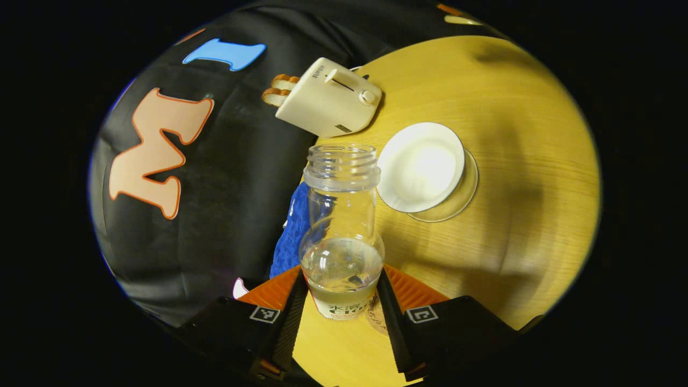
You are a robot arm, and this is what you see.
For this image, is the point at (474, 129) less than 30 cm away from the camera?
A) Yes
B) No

A

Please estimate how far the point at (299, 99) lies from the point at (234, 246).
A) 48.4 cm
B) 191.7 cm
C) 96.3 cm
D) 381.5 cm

A

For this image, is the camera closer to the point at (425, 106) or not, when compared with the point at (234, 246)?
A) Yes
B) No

A

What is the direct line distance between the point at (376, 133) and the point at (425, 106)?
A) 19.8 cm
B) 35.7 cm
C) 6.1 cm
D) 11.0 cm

D

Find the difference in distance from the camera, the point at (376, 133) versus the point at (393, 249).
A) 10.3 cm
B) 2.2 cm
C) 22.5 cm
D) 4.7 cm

A

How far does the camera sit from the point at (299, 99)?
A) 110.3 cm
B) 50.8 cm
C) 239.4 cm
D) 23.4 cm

D

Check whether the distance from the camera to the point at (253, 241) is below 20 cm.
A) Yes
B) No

B

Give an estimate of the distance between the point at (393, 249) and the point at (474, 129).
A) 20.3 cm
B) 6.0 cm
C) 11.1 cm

A

